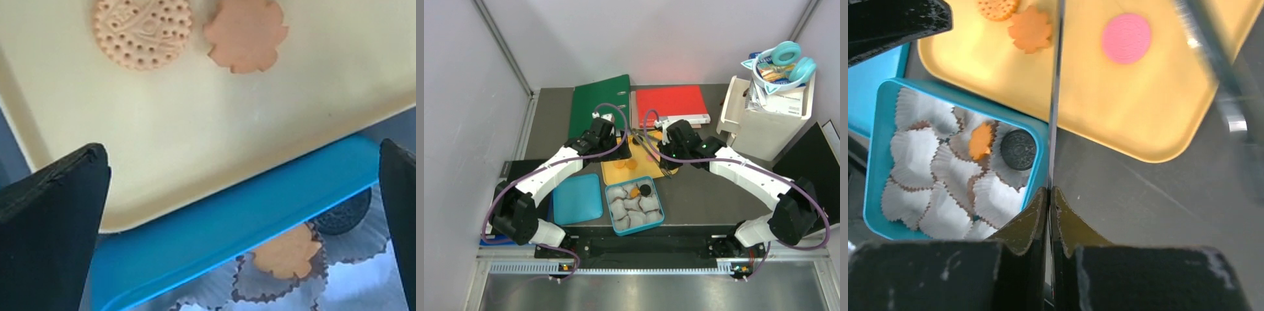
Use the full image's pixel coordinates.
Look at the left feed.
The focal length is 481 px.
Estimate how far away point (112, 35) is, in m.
0.228
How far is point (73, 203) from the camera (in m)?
0.120
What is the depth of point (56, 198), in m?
0.110
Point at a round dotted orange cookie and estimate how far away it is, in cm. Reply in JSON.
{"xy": [142, 19], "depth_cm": 23.1}
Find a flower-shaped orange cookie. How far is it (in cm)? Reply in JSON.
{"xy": [246, 30], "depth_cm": 24.6}
